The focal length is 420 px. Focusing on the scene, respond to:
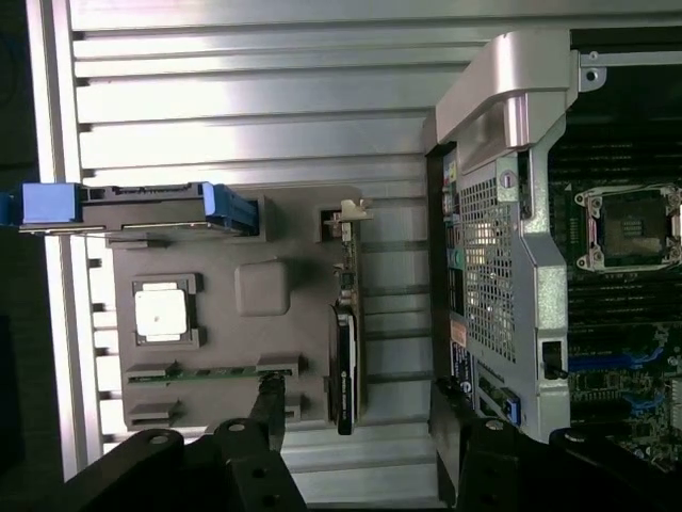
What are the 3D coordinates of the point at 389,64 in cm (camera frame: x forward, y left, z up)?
(37.0, -4.4, 17.4)

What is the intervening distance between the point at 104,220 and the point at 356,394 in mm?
197

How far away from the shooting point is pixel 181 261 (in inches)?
14.40

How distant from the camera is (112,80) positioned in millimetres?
367

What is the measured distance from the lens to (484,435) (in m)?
0.100

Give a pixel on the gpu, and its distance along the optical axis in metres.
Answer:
[343,319], 0.300 metres

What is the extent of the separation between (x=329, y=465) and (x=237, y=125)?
31.9 cm

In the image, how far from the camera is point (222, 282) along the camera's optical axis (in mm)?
368

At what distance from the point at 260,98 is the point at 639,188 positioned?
1.117 ft

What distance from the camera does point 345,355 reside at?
0.980 ft

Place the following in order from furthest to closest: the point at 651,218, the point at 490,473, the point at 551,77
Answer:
the point at 651,218 → the point at 551,77 → the point at 490,473

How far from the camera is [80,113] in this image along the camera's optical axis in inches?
14.44

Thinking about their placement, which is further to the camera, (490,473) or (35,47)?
(35,47)

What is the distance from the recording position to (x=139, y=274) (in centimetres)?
36.4

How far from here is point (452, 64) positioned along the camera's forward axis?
371mm

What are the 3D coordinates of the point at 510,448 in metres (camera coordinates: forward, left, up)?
(0.093, -0.038, -0.042)

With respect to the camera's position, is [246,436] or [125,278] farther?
[125,278]

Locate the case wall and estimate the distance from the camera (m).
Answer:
[502,213], 0.247 m

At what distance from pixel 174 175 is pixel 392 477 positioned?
13.32 inches
